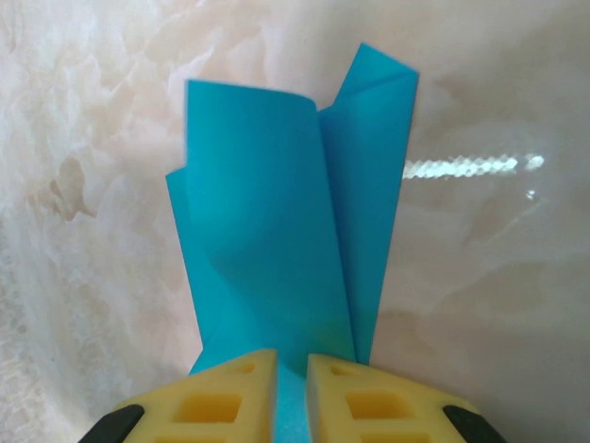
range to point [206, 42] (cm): 9
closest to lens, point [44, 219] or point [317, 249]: point [317, 249]
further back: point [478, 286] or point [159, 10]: point [159, 10]
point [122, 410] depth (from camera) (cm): 6
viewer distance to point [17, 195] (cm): 21
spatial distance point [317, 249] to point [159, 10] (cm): 8
